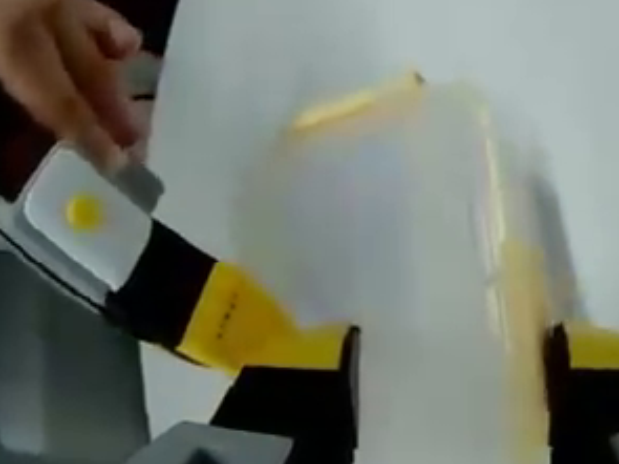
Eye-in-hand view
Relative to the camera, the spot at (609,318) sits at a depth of 14.5 centimeters.
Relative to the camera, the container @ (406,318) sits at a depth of 20.5 centimeters.
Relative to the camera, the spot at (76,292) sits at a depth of 15.9 centimeters.
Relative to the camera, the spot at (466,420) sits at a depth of 17.9 centimeters.
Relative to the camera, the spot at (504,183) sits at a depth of 18.2 centimeters.
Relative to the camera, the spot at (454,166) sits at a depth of 20.0 centimeters.
